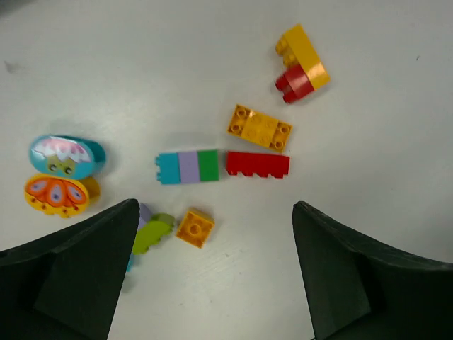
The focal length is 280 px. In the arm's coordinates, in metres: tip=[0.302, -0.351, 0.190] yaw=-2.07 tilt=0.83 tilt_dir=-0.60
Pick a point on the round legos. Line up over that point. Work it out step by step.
Round legos: at (60, 157)
Going straight down, the gripper lands at: (205, 184)
Error right in the image ≈ -0.140 m
Error up in the image ≈ 0.026 m
Image right, in the arm's axes = (cos(yaw), sin(yaw)) = (cos(-2.07), sin(-2.07)) = (-0.479, -0.878)
Image up, in the arm's axes = (-sin(yaw), cos(yaw)) = (0.878, -0.479)
Move = error right × image right + error up × image up = -0.140 × (-0.479, -0.878) + 0.026 × (0.878, -0.479) = (0.090, 0.110) m
Target = tip + move = (0.302, -0.351) + (0.090, 0.110) = (0.392, -0.241) m
Distance to move = √(0.090² + 0.110²) = 0.142 m
Lined up to begin with (within 0.02 m)? 0.142 ≥ 0.02, so no
